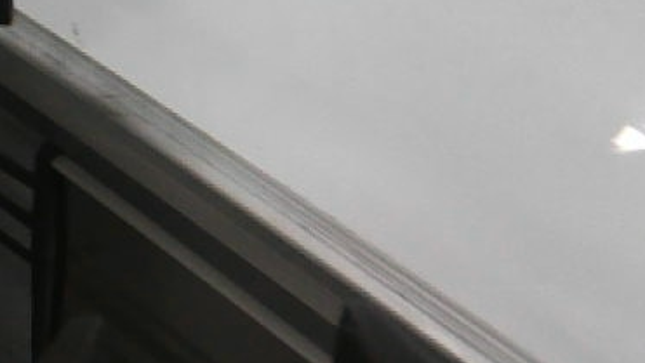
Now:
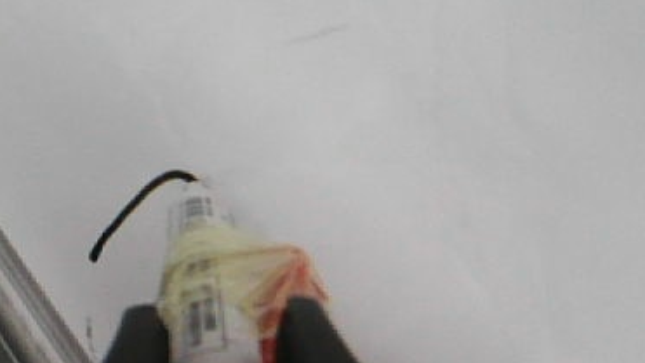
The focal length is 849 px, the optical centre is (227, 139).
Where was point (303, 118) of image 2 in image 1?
out of view
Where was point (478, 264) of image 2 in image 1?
out of view
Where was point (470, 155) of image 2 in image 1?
out of view
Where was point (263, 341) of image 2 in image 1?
moved
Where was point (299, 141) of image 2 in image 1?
out of view
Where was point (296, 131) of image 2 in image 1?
out of view
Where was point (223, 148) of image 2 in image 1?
out of view
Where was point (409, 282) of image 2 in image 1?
out of view
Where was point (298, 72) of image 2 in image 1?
out of view
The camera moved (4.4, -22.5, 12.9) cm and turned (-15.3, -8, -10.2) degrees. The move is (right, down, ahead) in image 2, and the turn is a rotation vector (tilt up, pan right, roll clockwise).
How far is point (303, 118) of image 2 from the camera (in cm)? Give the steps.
In image 1: out of view, so can't triangulate
Depth by eye ≈ 20.5 cm
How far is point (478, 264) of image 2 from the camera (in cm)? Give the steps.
In image 1: out of view, so can't triangulate
Depth by eye ≈ 18.5 cm
